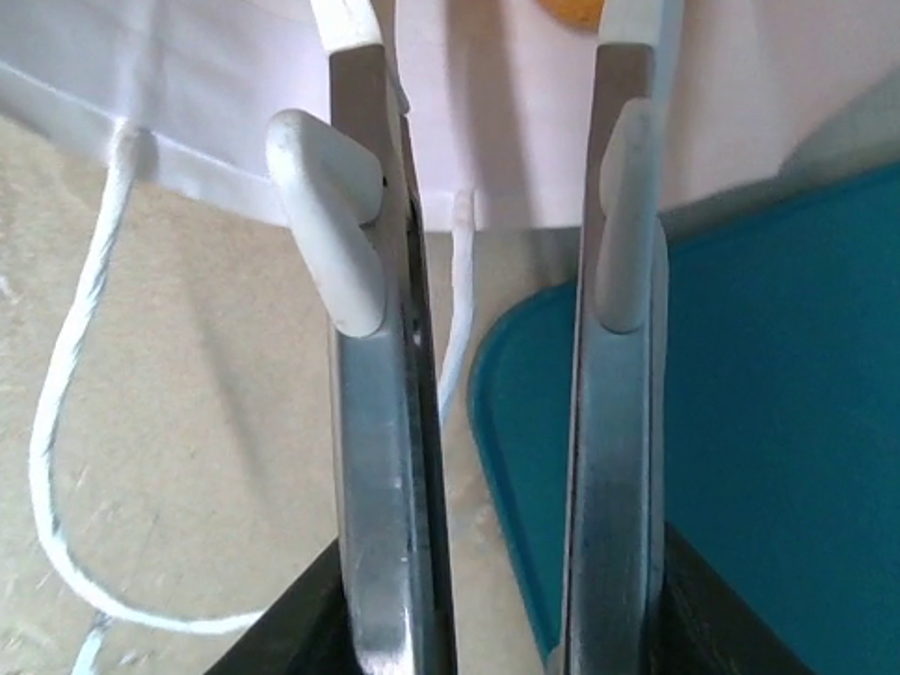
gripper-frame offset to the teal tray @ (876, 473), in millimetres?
Right: 151 millimetres, down: 120 millimetres and forward: 161 millimetres
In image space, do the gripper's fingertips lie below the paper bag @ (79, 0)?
Yes
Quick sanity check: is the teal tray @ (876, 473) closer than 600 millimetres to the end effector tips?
Yes
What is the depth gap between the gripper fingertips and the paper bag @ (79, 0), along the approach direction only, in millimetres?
Roughly 135 millimetres
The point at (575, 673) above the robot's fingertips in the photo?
No
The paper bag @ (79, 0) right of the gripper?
No
